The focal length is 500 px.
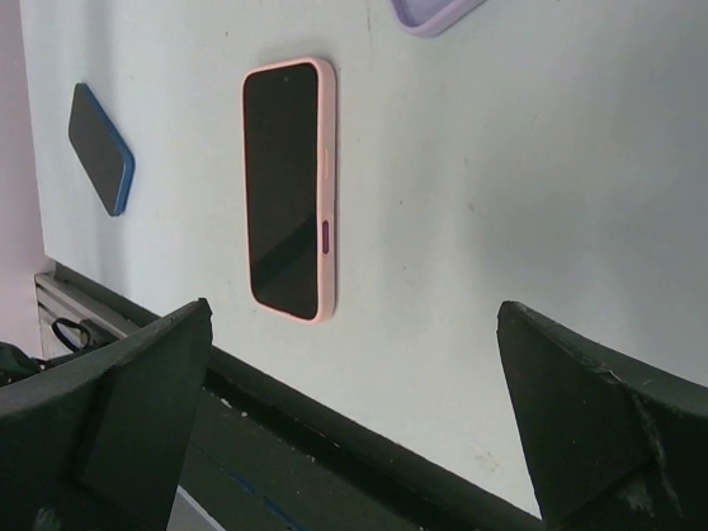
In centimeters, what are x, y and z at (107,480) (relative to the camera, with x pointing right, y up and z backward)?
(-4.4, -3.9, -8.9)

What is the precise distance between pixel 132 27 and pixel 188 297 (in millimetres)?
239

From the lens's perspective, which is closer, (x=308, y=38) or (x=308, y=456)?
(x=308, y=38)

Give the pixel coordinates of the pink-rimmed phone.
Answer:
[289,189]

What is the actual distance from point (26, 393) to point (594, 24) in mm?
201

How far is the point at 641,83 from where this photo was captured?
6.62 inches

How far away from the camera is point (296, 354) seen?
32.8cm

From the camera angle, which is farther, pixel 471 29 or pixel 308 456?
pixel 308 456

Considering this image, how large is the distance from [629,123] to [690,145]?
0.068 ft

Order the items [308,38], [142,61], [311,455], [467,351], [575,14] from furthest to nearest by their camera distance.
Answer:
[142,61]
[311,455]
[308,38]
[467,351]
[575,14]

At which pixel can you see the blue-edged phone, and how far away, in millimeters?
(102,148), 485 millimeters

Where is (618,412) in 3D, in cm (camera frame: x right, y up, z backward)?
(4.4, -2.4, -8.1)

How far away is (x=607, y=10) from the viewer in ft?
0.564

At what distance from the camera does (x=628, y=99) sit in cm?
17.2

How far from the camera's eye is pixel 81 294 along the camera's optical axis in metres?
0.640

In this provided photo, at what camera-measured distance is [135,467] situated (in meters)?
0.100

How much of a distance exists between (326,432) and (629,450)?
268mm

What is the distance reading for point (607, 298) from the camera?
0.613 ft

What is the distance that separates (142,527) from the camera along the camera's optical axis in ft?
0.339
